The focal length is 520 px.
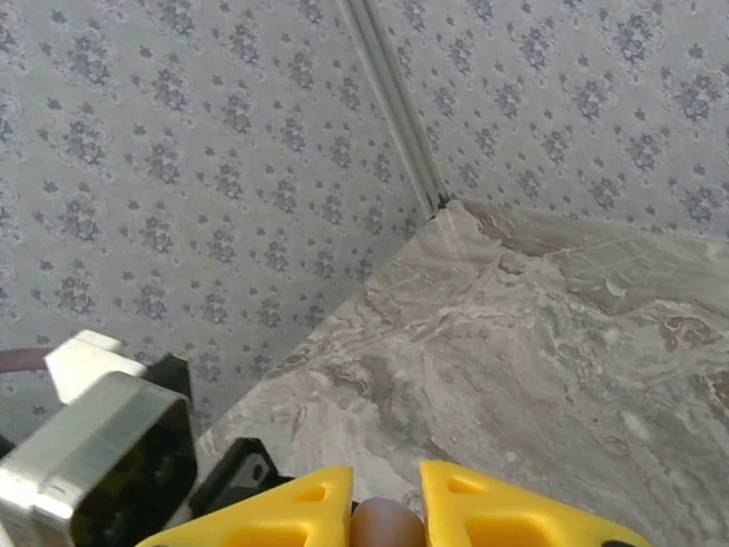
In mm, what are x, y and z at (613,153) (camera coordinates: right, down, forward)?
(300, -145, 623)

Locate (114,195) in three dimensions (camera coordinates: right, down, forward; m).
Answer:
(-0.293, -0.091, 0.621)

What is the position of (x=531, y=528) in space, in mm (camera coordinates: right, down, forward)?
(23, 35, 69)

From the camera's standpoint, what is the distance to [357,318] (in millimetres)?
738

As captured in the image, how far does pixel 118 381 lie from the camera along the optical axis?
0.449ft

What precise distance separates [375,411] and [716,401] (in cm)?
33.6

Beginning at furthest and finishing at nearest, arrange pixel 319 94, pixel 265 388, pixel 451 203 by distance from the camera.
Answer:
1. pixel 451 203
2. pixel 319 94
3. pixel 265 388

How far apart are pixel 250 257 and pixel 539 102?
0.437 m

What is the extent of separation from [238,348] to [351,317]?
0.567 feet

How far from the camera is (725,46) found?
0.468m

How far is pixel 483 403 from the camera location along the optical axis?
541mm

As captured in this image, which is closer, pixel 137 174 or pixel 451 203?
pixel 137 174

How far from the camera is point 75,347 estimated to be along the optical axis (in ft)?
0.534

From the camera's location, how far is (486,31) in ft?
2.123

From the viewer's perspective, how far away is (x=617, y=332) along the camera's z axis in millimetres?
539

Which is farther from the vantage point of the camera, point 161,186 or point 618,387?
point 161,186

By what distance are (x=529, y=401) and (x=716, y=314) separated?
0.205 meters

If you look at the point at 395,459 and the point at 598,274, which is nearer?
the point at 395,459

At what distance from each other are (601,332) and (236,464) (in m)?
0.462

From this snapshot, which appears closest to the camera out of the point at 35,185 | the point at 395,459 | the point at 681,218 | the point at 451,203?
the point at 395,459

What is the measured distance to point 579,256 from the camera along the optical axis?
0.650m

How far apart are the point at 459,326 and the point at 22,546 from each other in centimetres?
55.9

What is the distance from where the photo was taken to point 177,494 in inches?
5.88
